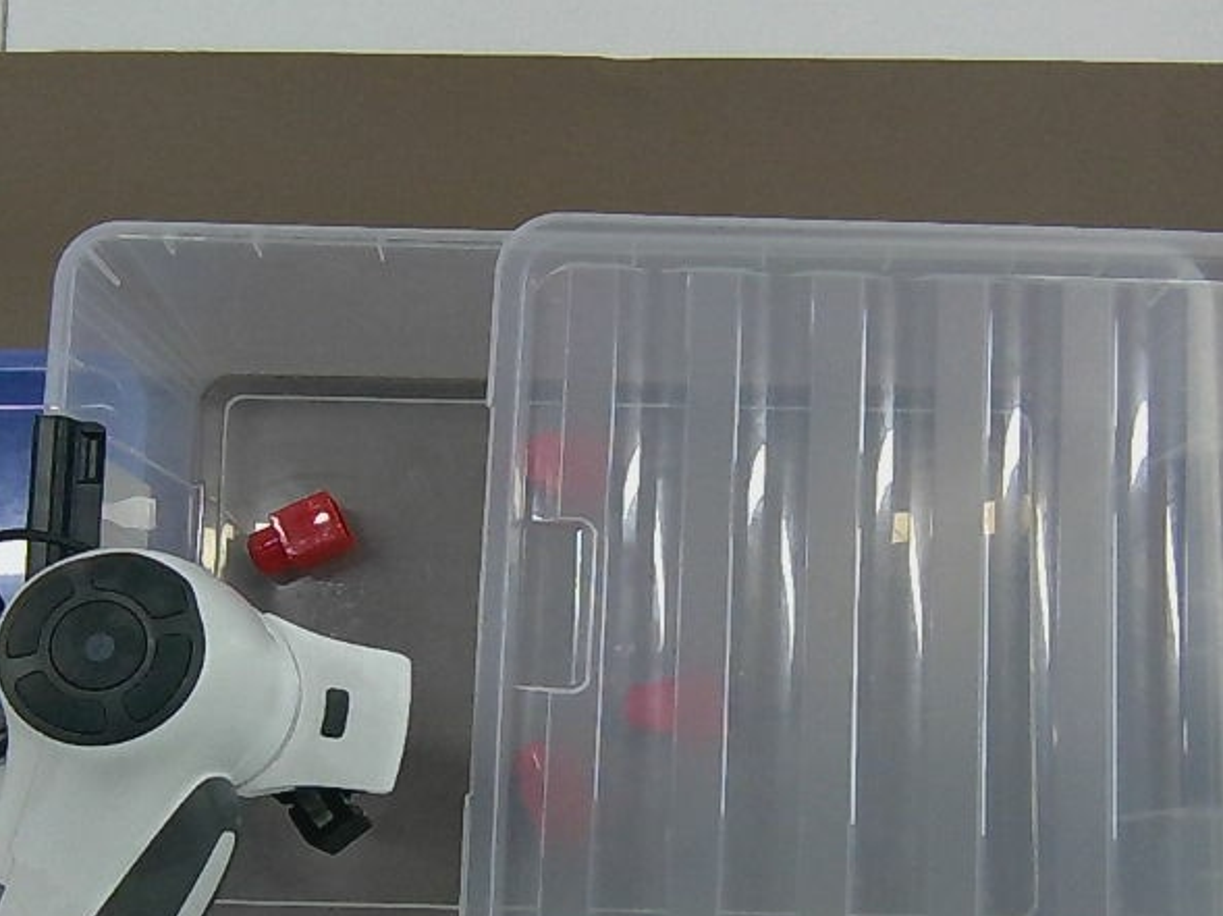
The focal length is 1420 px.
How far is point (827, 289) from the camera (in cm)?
70.4
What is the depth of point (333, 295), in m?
0.883
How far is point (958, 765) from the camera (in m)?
0.676
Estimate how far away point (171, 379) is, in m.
0.861
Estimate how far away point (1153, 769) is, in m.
0.675
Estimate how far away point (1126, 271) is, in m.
0.701
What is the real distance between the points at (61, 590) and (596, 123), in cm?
54.7
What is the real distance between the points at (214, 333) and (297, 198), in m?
0.101
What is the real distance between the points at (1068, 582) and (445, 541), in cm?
36.9
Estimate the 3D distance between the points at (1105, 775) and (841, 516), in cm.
17.5
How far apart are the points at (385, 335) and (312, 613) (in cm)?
17.9
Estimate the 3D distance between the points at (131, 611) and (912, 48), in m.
0.661
